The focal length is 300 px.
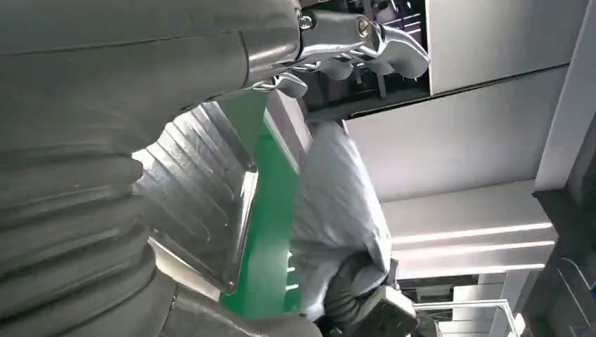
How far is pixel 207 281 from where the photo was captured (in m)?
0.317

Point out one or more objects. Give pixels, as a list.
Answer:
- parcel [338, 211]
- pan [197, 190]

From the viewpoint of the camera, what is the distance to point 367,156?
267.2cm
